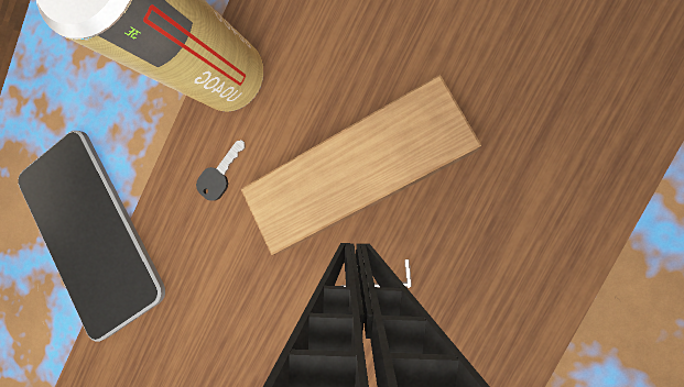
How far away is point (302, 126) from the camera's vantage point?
0.275m

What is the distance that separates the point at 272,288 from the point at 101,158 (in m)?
0.175

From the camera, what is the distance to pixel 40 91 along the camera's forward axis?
32.5 centimetres

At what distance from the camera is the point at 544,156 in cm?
24.3

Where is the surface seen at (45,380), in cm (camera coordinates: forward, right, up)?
(31.1, -24.2, -15.3)

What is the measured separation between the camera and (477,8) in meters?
0.254

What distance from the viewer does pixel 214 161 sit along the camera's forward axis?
11.32 inches

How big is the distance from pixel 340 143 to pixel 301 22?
100 mm

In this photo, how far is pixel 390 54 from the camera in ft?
0.867

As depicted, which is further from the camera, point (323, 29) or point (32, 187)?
point (32, 187)

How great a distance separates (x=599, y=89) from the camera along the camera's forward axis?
0.239 metres

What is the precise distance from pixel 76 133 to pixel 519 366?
35.3 cm

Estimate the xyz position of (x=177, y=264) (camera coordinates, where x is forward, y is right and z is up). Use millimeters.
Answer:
(290, -123, -53)

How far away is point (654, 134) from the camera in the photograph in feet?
0.762

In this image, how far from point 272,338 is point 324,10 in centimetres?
22.9
